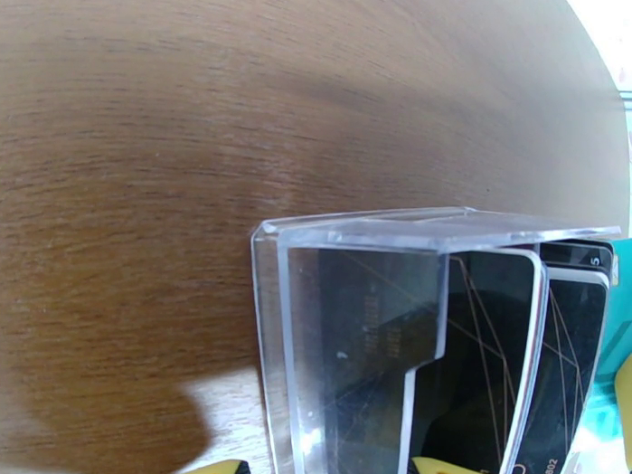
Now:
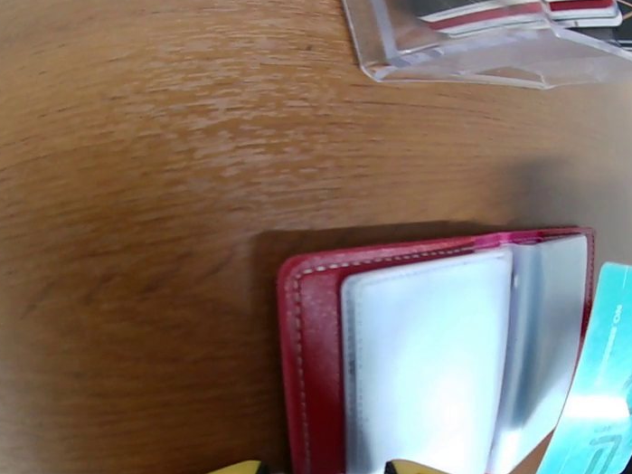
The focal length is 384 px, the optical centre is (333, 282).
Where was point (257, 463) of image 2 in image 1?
on the gripper
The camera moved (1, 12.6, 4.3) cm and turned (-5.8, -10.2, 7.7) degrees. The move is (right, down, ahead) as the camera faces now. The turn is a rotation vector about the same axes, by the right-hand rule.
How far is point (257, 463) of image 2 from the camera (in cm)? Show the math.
In image 1: it moves with the camera, so can't triangulate
Depth by eye ≈ 8.5 cm
